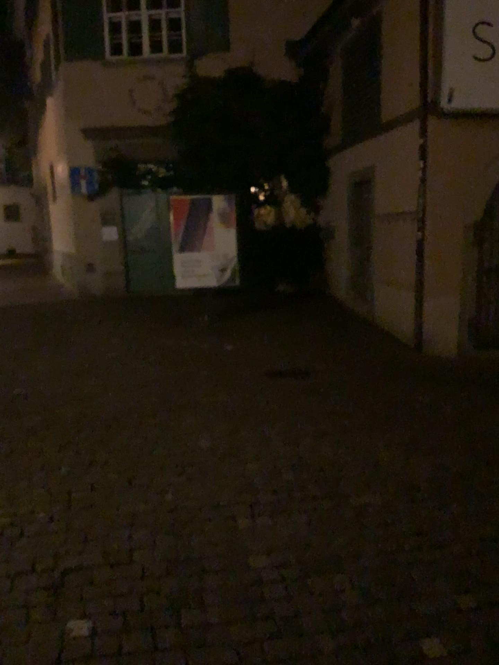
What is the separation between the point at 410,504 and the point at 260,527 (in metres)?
0.90

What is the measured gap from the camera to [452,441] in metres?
4.07

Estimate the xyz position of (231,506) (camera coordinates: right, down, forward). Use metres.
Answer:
(-0.09, 0.99, 3.07)

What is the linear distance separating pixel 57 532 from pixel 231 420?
6.15 ft

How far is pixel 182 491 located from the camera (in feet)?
10.6

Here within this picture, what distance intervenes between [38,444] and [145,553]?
161cm

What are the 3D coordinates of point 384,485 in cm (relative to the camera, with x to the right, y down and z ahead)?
(82, 96, 337)

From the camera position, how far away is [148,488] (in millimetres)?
3234

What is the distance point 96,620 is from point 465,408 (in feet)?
12.0

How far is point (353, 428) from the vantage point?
4.31 meters

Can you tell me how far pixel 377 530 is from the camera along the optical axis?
2.88 m

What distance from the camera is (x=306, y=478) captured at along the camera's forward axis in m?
3.44

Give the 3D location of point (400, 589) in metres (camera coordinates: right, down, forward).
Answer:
(0.65, 1.14, 2.41)

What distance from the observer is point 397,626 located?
7.20ft

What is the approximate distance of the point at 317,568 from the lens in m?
2.54

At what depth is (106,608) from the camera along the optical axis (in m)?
2.22

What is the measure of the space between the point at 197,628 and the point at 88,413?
2.64 metres
